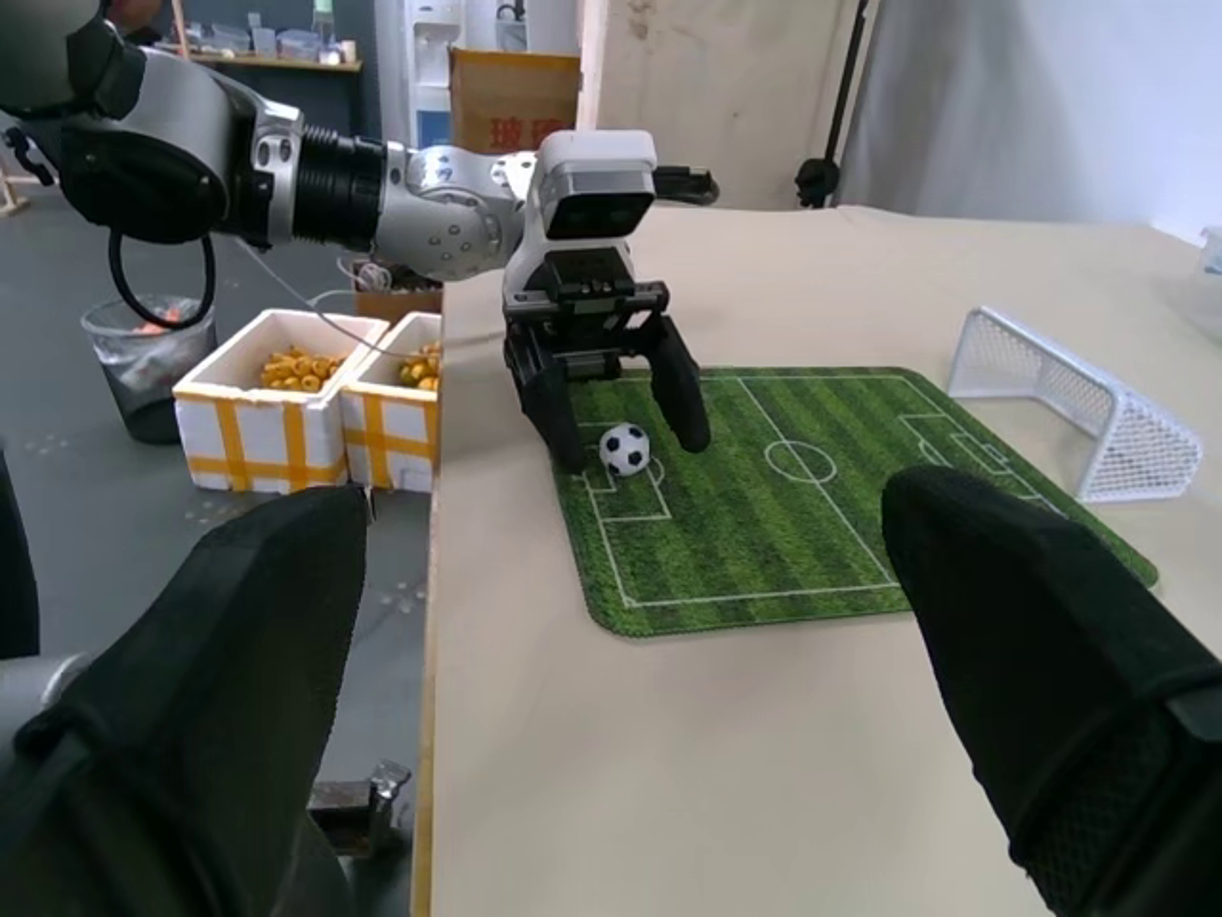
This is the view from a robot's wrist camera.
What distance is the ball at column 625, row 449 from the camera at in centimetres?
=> Somewhere near 32 cm.
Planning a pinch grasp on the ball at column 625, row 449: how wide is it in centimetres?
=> 2 cm
